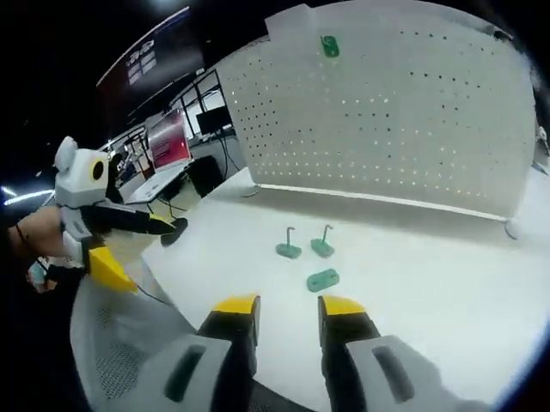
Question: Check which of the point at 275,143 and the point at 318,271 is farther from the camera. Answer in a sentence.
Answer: That's the point at 275,143.

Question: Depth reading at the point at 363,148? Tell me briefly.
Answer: 30.4 centimetres, roughly.

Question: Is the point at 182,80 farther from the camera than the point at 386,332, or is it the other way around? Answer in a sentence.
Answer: The more distant is the point at 182,80.

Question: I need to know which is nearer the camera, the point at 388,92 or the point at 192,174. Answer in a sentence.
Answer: The point at 388,92 is closer.

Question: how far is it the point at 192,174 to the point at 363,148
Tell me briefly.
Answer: roughly 284.7 centimetres

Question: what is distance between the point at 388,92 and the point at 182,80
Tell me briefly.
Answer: 63.0 centimetres

